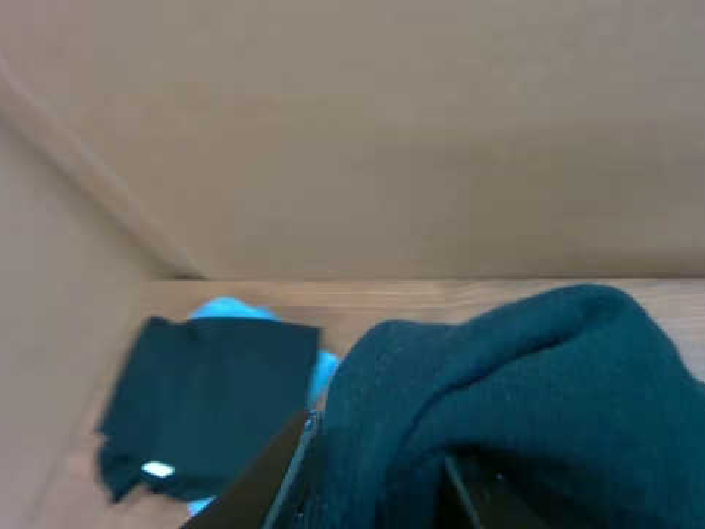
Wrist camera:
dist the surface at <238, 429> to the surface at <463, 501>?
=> roughly 20.3 inches
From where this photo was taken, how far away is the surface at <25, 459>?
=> roughly 24.8 inches
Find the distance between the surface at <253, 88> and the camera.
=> roughly 17.8 inches
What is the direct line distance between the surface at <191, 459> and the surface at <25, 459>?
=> roughly 10.5 inches
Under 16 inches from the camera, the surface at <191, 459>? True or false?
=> false
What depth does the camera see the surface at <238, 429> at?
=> roughly 21.1 inches
